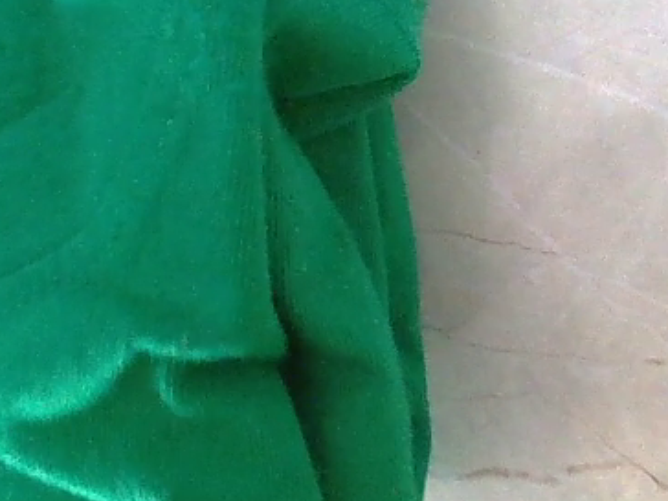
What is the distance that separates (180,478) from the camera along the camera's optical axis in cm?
8.2

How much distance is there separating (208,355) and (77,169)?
1.27 inches

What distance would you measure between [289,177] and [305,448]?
0.033 m

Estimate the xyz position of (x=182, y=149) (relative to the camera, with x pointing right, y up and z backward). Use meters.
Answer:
(-0.018, 0.012, -0.090)

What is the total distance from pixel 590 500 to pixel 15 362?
0.298ft

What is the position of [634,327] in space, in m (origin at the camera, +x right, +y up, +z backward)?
(0.047, -0.012, -0.112)

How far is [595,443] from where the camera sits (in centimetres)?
11.5

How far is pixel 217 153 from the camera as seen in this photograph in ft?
0.287

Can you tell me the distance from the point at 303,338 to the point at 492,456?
0.054 m

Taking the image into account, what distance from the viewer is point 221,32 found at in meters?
0.093

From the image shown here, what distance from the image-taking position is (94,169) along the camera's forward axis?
95 millimetres

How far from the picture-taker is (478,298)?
121 millimetres

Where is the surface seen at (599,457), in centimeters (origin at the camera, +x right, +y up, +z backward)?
(4.4, -3.4, -11.5)

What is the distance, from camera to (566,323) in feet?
0.380

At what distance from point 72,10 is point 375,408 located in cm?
7.0

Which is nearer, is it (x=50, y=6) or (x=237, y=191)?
(x=237, y=191)

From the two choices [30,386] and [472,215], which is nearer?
[30,386]

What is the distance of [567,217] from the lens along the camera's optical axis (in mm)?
114

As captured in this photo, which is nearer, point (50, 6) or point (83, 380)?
point (83, 380)

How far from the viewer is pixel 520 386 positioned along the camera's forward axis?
11.9 cm
